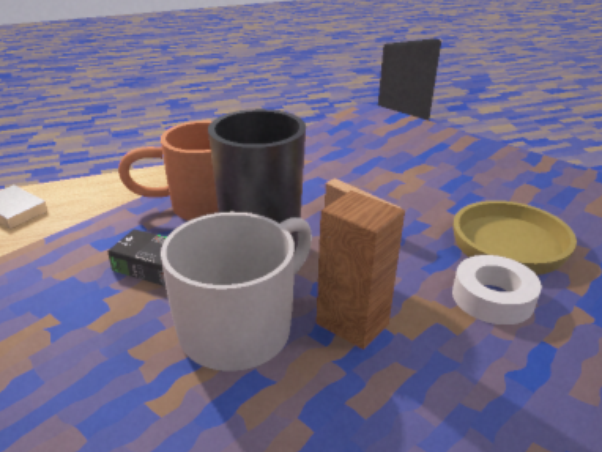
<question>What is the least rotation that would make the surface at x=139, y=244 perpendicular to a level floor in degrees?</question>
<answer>90°.</answer>
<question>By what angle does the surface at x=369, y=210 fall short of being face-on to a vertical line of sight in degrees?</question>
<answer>0°.</answer>
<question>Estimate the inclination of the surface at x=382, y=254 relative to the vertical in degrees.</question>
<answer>0°.</answer>
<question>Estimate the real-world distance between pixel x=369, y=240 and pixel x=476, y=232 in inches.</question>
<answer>7.9 inches.</answer>
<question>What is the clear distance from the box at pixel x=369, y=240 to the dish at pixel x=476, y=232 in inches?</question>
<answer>4.2 inches.</answer>
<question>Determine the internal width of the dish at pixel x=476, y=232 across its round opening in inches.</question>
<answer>3.4 inches.</answer>
